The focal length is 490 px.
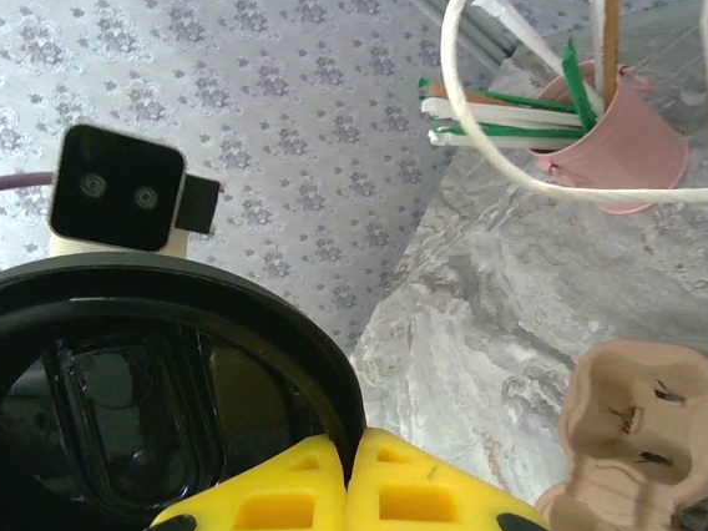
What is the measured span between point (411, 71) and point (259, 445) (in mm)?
761

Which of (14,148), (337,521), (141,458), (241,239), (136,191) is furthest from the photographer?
(241,239)

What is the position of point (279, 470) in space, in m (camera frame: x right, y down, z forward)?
(-0.012, 0.032, 0.075)

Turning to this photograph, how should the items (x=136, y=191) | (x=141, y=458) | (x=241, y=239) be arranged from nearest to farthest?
(x=141, y=458), (x=136, y=191), (x=241, y=239)

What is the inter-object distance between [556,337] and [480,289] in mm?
132

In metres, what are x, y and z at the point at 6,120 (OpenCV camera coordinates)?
(-0.419, -0.175, 0.574)

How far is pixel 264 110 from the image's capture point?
69.3 cm

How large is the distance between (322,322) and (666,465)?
1.756 ft

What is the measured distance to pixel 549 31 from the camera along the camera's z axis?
71.3 cm

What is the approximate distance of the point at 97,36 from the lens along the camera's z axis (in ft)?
1.96

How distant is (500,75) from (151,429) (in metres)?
0.79

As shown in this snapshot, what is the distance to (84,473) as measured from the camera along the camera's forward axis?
91mm

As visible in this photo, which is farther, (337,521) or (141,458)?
(141,458)

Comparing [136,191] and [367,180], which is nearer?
[136,191]

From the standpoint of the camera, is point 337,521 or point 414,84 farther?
point 414,84

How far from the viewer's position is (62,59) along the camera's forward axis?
58.6cm

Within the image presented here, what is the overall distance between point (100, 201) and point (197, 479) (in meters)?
0.12

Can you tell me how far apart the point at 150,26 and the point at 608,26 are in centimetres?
53.1

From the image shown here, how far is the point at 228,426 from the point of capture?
9.4 cm

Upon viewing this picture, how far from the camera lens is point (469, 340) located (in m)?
0.57

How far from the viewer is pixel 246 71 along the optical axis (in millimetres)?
673

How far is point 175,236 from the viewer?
0.19 meters

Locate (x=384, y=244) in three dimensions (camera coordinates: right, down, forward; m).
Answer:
(0.050, -0.034, 0.815)
